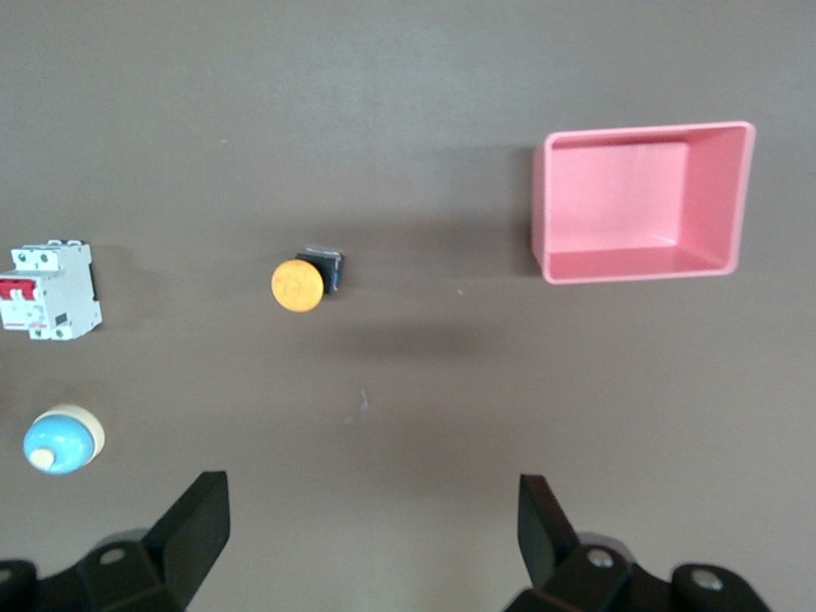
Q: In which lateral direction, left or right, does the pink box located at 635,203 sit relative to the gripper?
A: right
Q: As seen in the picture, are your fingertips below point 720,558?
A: no
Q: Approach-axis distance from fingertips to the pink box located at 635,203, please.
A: 270 mm
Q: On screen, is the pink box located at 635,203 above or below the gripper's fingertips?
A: above
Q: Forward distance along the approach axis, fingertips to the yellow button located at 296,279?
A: 205 mm
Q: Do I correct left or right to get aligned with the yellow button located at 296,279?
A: left
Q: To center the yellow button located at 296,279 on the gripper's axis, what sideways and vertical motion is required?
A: 71 mm to the left; 57 mm up
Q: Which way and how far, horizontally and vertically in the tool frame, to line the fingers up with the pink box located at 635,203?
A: 205 mm to the right; 119 mm up
